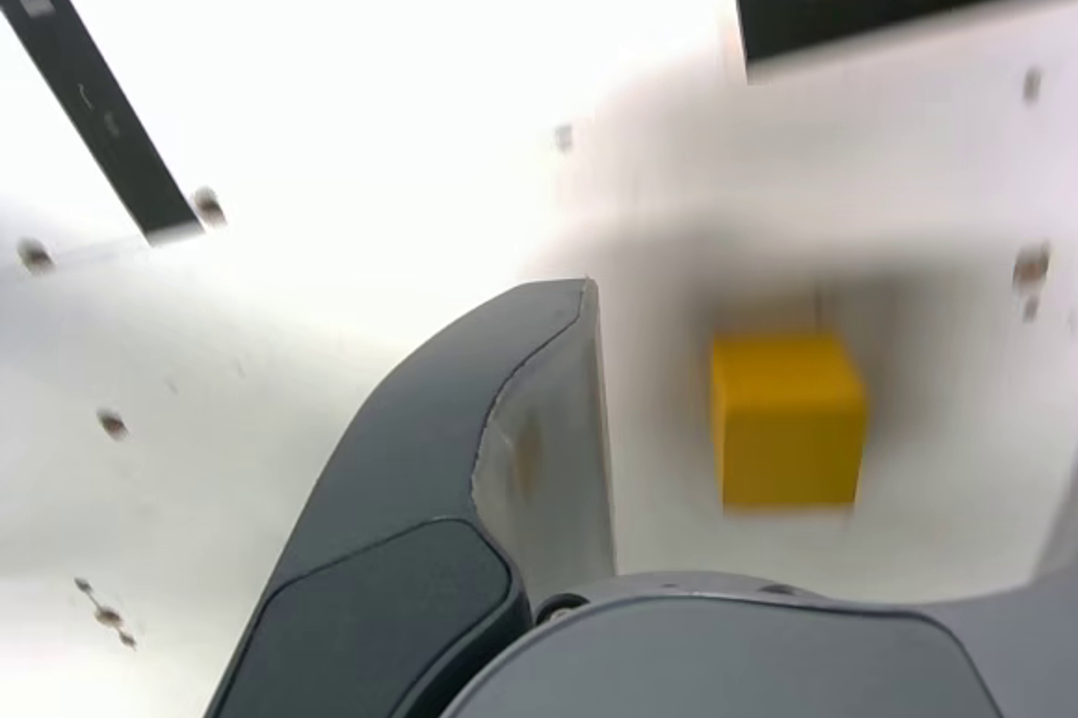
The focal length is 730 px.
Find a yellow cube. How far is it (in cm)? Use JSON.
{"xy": [787, 421], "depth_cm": 20.5}
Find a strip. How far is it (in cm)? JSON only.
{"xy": [84, 95], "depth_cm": 20.4}
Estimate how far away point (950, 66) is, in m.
0.191
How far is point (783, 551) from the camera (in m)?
0.287
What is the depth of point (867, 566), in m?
0.289
